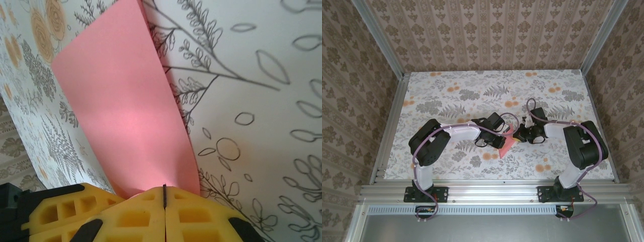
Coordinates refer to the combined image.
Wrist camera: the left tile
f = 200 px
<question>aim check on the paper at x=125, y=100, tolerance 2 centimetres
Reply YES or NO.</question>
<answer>NO</answer>
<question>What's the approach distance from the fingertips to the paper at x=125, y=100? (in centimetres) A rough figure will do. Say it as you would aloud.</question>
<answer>Three centimetres</answer>
